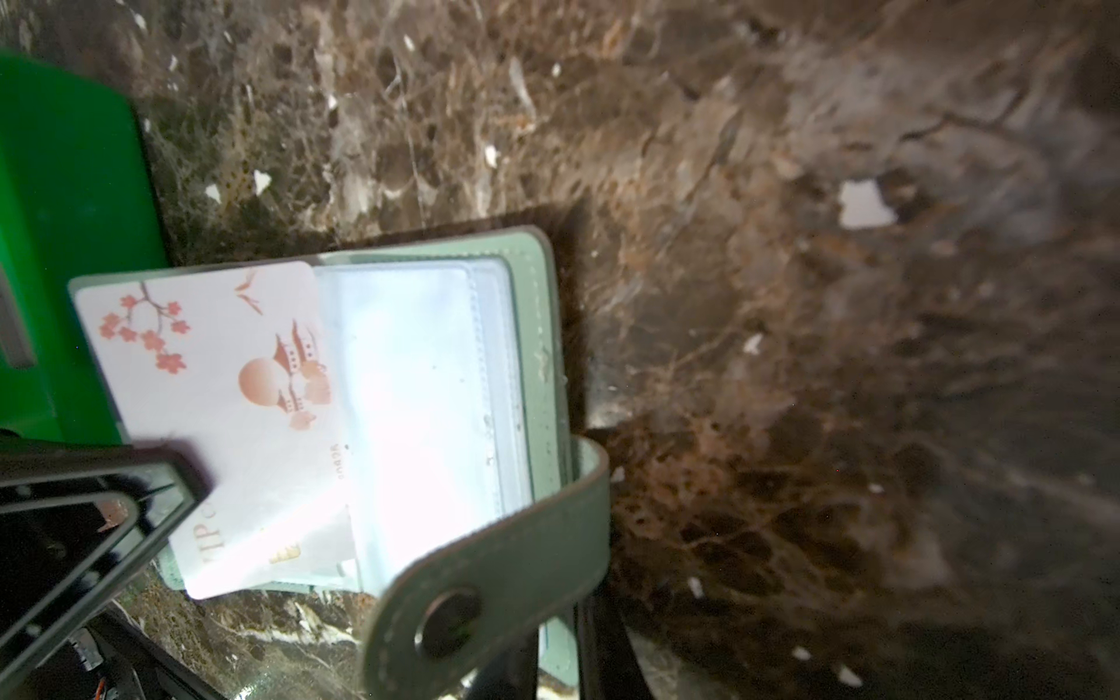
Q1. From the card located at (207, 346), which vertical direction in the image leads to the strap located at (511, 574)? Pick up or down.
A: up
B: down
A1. B: down

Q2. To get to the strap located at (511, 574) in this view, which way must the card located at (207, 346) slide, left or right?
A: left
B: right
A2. B: right

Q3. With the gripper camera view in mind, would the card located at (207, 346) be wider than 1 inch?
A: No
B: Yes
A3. B: Yes

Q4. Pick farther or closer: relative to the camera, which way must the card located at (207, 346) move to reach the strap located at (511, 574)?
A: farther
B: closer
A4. B: closer

